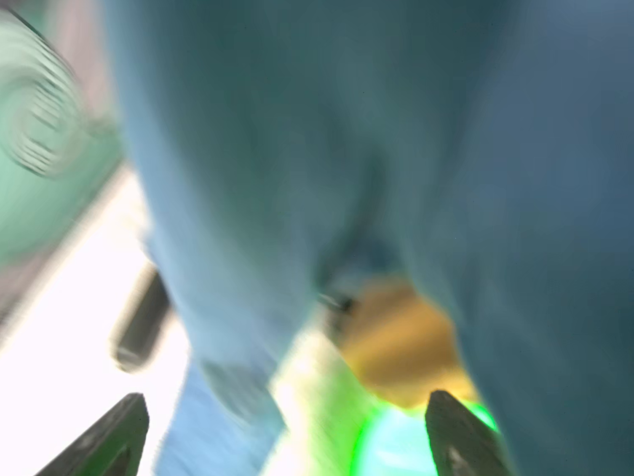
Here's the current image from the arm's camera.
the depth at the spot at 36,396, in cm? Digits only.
23.5
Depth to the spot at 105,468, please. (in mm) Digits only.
66
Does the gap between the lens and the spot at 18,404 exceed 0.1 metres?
yep
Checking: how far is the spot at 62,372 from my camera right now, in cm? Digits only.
25.0
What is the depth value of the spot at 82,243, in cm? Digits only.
31.6
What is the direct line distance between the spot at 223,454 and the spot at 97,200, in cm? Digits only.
32.7
